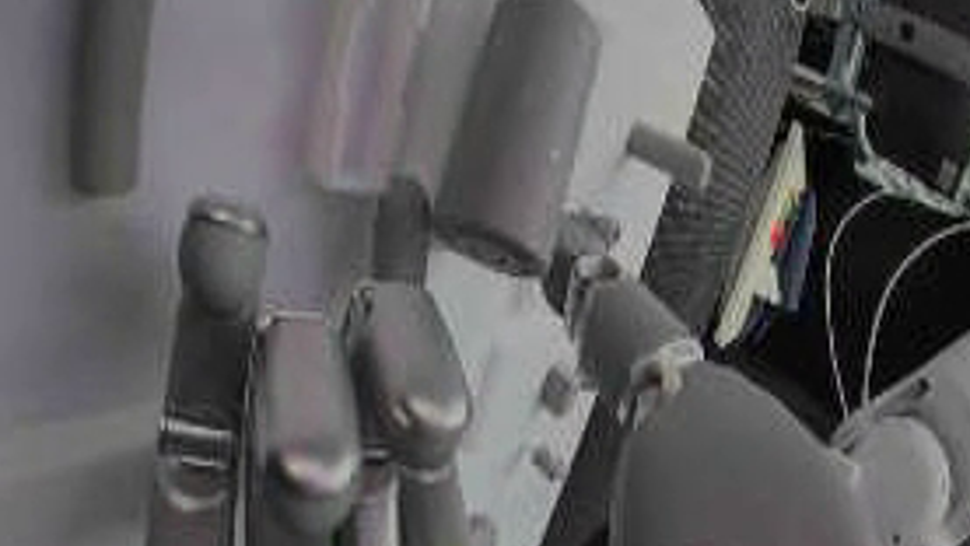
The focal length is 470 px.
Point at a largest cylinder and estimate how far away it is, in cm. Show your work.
Location: (513, 127)
Endpoints: (462, 111), (577, 143)
Apparent size = sqrt((577 - 462)^2 + (143 - 111)^2) = 119 px
Physical size ≈ 3.3 cm
Distance from the camera = focal length * physical size / apparent size = 470 * 3.3 / 119 = 13.0 cm
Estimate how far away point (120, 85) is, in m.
0.068
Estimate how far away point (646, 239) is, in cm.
32.1
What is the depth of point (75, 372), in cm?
9.2
